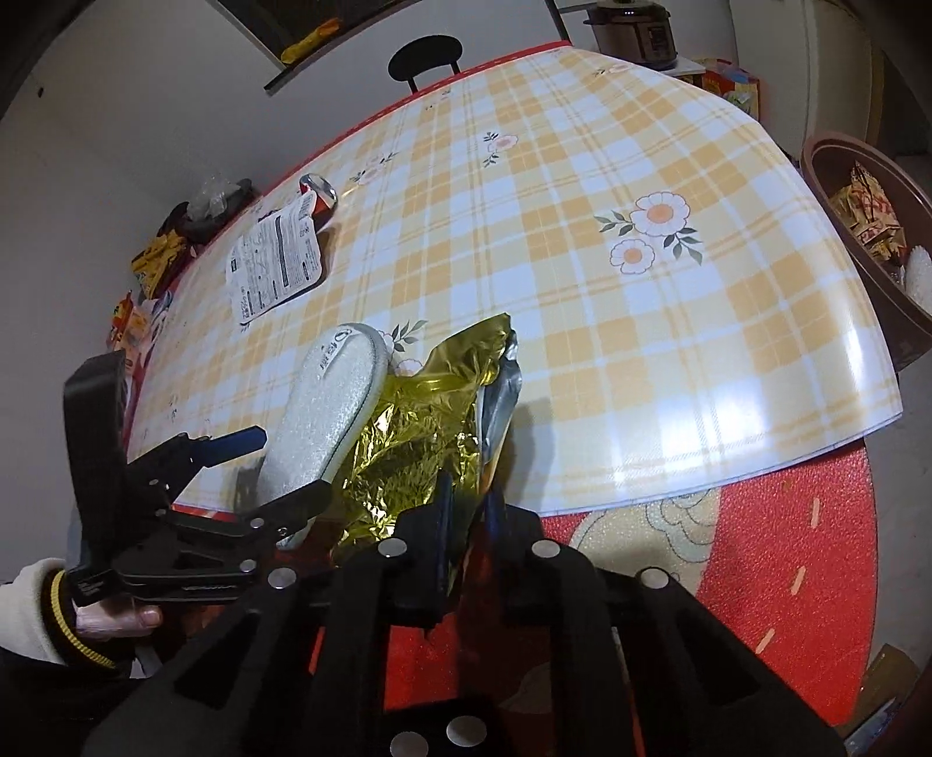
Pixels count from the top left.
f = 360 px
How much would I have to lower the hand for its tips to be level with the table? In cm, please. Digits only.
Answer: 4.5
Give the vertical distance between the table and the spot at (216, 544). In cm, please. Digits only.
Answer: 8.8
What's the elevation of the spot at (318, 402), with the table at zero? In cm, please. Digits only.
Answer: 3.0
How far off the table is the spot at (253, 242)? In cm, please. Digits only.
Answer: 4.9
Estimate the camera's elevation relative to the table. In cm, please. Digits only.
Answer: 16.5
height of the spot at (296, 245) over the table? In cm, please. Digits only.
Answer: 3.2
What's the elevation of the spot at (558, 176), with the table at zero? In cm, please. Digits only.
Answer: 0.0
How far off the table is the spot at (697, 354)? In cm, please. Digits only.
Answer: 0.0
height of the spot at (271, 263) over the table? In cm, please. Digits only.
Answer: 2.8
